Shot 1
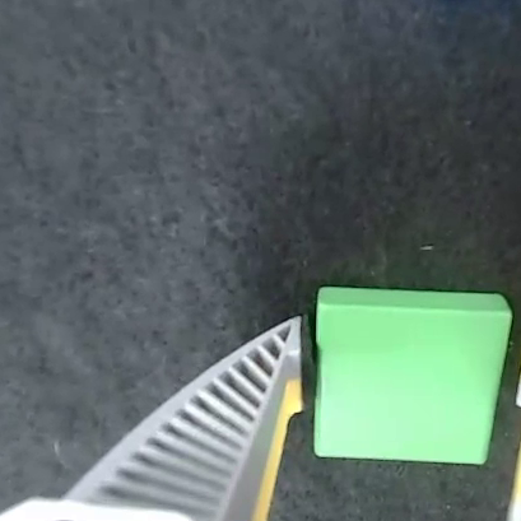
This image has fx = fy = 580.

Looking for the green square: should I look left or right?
Right

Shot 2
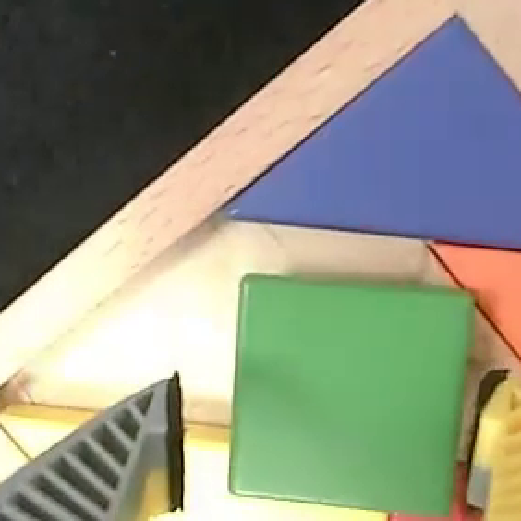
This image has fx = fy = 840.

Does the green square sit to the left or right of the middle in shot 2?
Right

